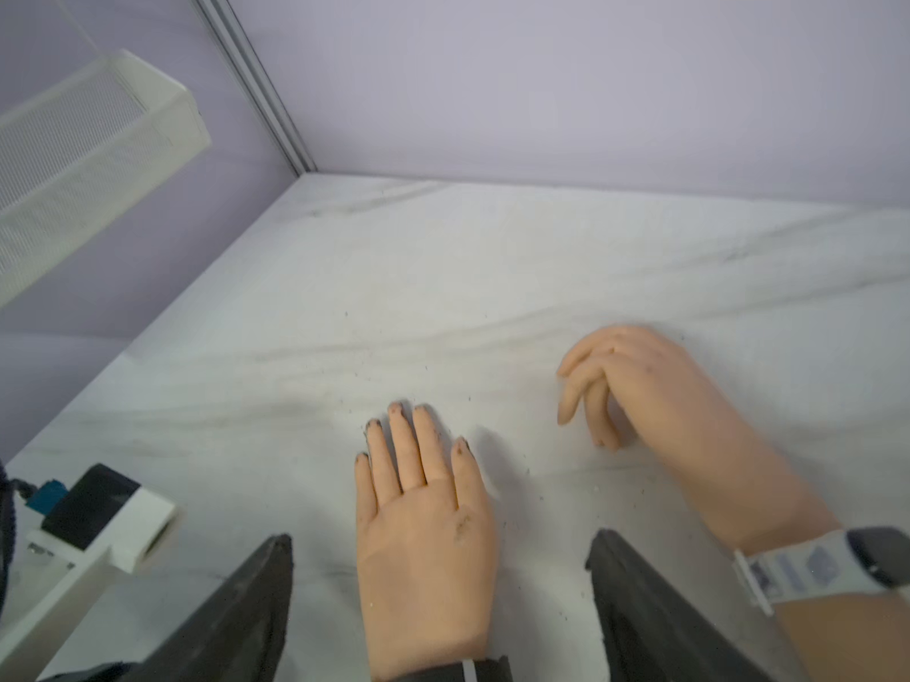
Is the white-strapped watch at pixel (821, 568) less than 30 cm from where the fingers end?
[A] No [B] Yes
B

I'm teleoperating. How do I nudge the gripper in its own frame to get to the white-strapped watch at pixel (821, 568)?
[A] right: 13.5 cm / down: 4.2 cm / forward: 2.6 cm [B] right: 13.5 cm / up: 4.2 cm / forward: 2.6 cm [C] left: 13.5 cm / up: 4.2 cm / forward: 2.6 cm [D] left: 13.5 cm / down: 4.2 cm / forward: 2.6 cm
A

